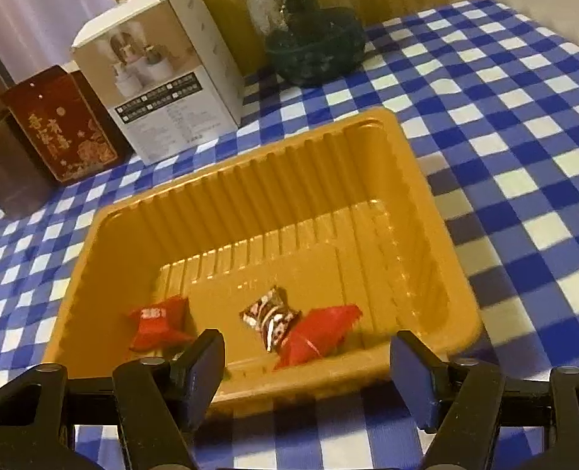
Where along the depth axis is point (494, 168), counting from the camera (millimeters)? 348 millimeters
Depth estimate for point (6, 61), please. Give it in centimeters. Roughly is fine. 132 centimeters
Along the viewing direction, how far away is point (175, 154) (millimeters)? 561 millimeters
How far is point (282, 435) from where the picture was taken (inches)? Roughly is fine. 10 inches
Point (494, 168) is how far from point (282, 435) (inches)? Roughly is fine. 10 inches
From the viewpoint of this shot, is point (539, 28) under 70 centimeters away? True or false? True
